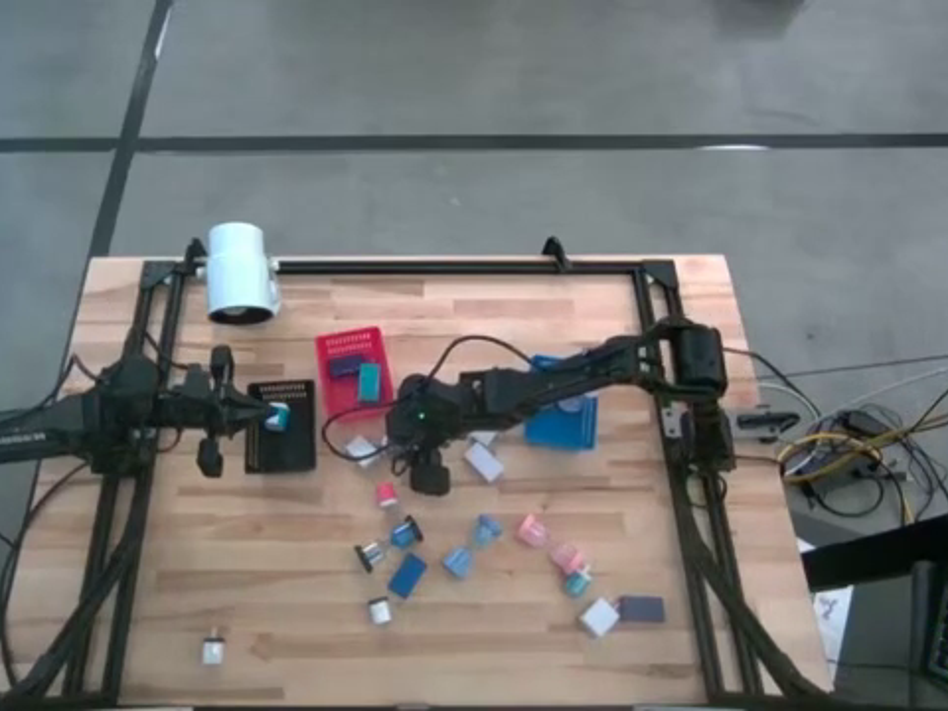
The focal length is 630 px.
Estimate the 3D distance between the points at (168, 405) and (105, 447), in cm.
12.1
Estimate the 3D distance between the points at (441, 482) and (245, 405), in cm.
30.9
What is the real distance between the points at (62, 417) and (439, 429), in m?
0.52
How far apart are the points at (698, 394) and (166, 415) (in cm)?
67.4
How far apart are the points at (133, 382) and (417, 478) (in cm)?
41.5
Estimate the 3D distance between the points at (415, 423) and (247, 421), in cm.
24.3
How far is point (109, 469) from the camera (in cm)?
94.5
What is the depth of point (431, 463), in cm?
94.4
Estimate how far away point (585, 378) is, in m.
0.74
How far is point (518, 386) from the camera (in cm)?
81.3
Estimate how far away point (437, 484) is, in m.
0.93
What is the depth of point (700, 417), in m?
0.82
